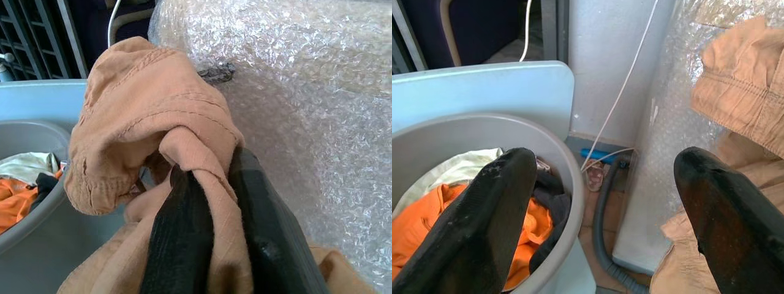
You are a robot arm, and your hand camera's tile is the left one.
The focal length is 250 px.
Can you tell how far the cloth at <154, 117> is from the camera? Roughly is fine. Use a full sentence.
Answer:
The distance between the lens and the cloth at <154, 117> is 81 mm.
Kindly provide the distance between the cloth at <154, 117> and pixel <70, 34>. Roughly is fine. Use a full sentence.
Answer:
The vector from the cloth at <154, 117> to pixel <70, 34> has a length of 1351 mm.
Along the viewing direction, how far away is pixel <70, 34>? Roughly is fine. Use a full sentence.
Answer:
The z-distance from the camera to pixel <70, 34> is 1184 mm.
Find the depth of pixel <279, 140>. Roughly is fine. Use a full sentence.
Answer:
Looking through the camera, pixel <279, 140> is about 210 mm away.
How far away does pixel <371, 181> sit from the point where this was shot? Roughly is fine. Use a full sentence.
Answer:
The z-distance from the camera to pixel <371, 181> is 181 mm.
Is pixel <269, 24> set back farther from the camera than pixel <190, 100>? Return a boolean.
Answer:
true
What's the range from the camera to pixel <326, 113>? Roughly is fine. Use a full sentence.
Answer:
Pixel <326, 113> lies at roughly 181 mm from the camera.
